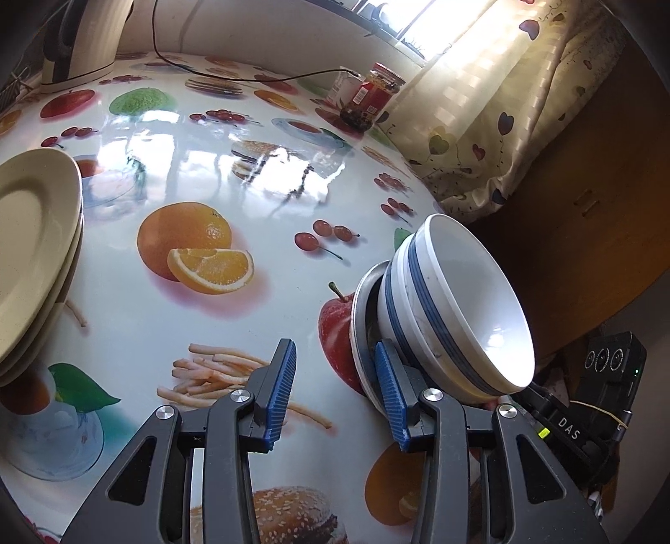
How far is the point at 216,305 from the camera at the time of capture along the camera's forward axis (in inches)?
5.24

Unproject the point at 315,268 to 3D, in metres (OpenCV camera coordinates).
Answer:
(-0.012, -0.008, 0.187)

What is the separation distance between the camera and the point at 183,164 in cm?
17.0

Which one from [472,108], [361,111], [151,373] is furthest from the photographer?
[472,108]

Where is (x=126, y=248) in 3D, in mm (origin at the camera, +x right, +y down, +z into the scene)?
(-123, -19, 116)

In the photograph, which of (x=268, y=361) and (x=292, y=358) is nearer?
(x=292, y=358)

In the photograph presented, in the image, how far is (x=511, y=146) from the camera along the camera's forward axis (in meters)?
0.451

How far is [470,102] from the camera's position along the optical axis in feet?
1.368

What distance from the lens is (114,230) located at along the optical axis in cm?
11.5

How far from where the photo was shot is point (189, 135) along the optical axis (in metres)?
0.190

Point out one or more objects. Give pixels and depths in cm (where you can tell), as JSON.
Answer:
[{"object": "metal bowl", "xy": [363, 317], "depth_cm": 13.3}, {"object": "red-labelled jar", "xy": [372, 100], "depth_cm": 36.5}, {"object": "kettle", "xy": [79, 37]}, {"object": "curtain", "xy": [502, 117], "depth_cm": 44.9}]

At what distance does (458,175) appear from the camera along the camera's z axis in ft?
1.928

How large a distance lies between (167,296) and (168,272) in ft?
0.051

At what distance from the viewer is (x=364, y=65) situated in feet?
1.558

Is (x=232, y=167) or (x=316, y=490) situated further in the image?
(x=232, y=167)

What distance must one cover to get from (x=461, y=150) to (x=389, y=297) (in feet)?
2.091

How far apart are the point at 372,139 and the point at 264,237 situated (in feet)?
1.209

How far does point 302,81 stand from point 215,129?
0.407 meters
